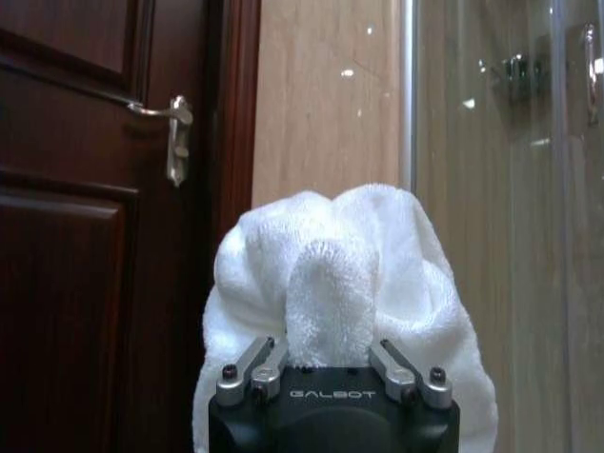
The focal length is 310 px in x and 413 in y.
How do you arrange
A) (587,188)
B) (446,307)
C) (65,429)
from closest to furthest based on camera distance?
1. (446,307)
2. (65,429)
3. (587,188)

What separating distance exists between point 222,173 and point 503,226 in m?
0.663

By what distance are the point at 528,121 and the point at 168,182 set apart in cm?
82.6

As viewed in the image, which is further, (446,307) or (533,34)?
(533,34)

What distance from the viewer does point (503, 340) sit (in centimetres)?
71.6

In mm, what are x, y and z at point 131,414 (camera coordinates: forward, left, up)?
(602, 332, -275)

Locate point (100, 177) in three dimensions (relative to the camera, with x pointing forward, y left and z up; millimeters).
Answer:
(591, 383, 70)

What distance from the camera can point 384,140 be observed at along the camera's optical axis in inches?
36.57

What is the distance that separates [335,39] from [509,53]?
0.439m

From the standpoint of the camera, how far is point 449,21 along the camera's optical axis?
0.927 m

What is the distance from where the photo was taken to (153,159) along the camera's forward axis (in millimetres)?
644

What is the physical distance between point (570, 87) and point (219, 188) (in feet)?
2.502

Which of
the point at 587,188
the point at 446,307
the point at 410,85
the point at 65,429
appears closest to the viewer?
the point at 446,307

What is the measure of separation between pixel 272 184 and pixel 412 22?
673 mm

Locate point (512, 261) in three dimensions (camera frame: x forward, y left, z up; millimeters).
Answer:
(718, -496, -62)

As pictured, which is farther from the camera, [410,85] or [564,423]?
[410,85]

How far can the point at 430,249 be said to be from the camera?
224 millimetres

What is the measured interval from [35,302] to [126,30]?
417 mm

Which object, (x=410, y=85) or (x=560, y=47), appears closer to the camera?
(x=560, y=47)

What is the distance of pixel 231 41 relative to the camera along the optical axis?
650 millimetres

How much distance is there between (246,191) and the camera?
0.637 m

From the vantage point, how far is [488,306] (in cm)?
75.1

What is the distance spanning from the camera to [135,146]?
0.628 m
